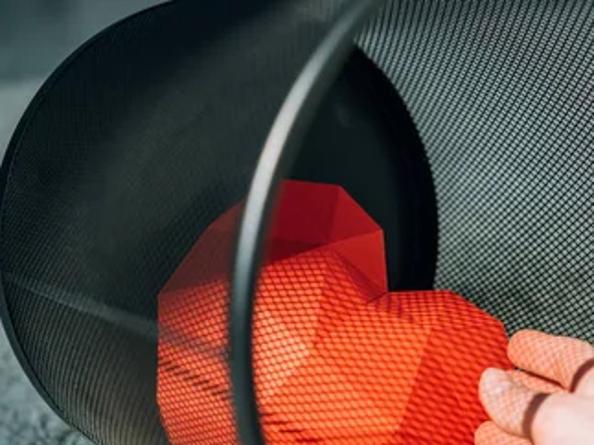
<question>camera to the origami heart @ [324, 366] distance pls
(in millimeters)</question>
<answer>The origami heart @ [324, 366] sits about 718 millimetres away.</answer>
